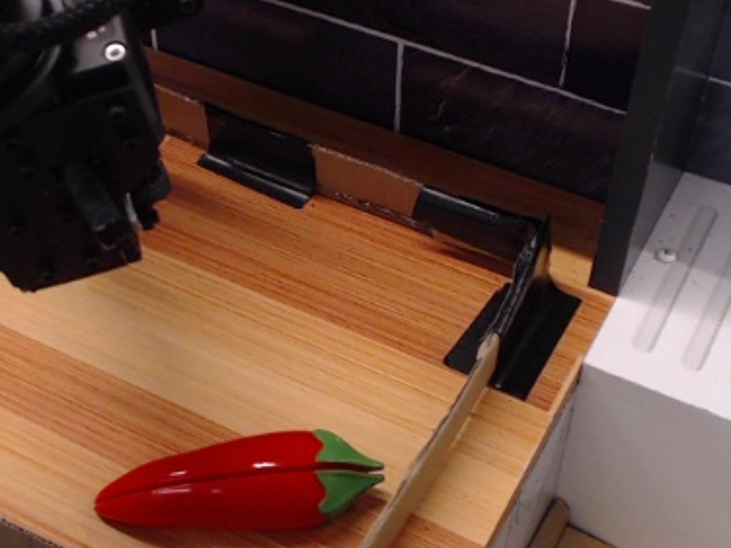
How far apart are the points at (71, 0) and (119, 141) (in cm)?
3.3
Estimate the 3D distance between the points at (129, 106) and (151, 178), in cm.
2.9
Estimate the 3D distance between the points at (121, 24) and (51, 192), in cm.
4.6
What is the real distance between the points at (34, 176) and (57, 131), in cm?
1.7
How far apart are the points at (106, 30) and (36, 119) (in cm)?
2.6
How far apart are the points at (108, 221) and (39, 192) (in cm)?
2.3
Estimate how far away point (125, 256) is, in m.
0.320
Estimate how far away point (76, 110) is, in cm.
25.7
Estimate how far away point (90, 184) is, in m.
0.281
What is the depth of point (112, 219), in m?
0.296
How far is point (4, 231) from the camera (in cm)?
28.9
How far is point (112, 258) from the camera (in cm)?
31.2
